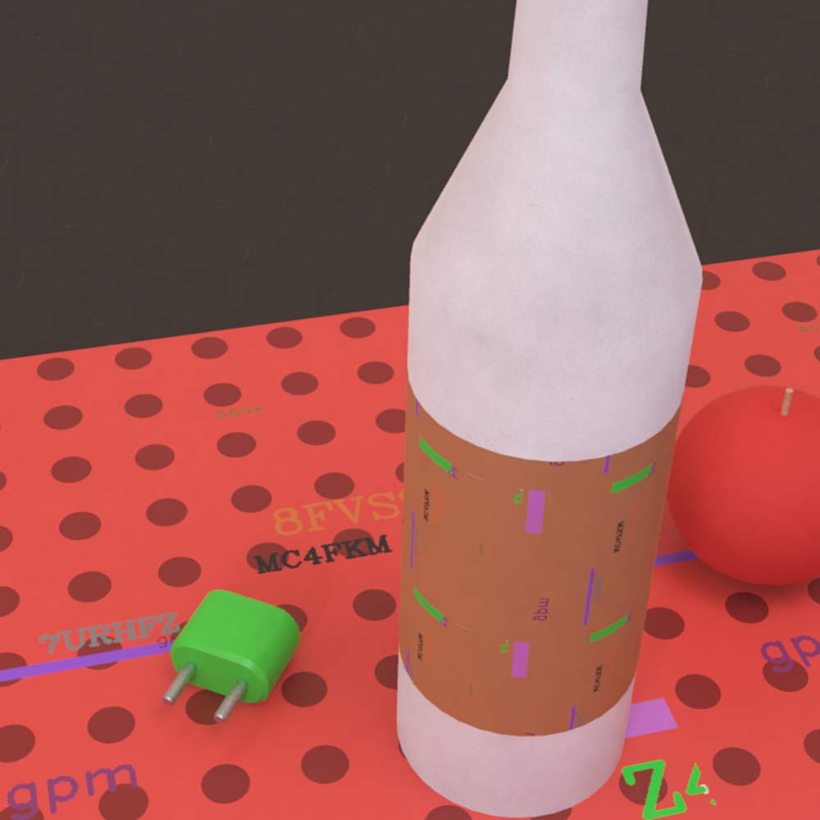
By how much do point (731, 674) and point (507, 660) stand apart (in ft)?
0.418

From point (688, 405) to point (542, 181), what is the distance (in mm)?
307

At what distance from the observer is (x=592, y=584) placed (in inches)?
17.77

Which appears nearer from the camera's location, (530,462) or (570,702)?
(530,462)

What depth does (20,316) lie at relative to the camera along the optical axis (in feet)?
7.348

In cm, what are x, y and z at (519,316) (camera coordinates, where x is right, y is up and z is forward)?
(2.7, 2.3, 39.5)

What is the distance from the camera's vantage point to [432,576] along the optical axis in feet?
1.525

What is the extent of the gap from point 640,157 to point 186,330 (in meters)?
1.872

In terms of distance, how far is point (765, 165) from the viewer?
260.1 cm

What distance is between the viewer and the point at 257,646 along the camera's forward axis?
0.538 metres

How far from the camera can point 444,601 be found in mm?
466

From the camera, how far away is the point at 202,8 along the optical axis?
298.0cm

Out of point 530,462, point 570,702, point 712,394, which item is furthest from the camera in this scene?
point 712,394

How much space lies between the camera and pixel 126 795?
51.7cm

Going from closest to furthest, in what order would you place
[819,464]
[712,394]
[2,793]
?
1. [2,793]
2. [819,464]
3. [712,394]

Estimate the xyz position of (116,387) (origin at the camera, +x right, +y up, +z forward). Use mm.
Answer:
(-122, 9, 675)

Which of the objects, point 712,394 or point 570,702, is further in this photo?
point 712,394

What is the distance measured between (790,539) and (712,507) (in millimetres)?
28

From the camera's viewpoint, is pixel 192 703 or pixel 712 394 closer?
pixel 192 703

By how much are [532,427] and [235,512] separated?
231mm

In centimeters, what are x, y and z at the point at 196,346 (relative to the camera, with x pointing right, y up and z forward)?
(-9.2, 2.7, 69.8)

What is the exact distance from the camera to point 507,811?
1.681ft

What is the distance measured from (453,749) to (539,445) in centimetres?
13.0
